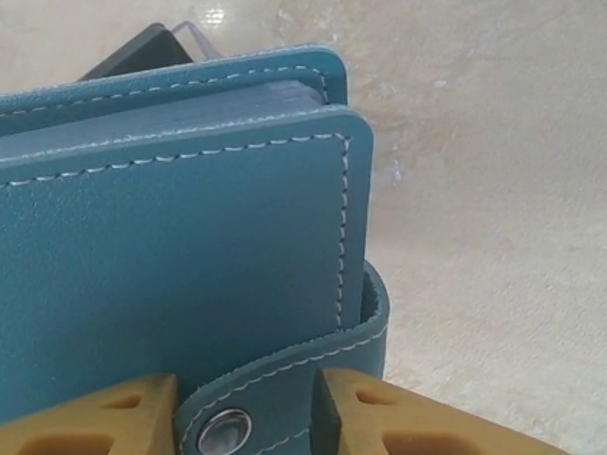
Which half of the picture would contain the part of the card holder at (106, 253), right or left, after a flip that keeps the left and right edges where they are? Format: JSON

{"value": "left"}

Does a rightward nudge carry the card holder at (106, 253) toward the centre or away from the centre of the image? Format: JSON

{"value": "toward the centre"}

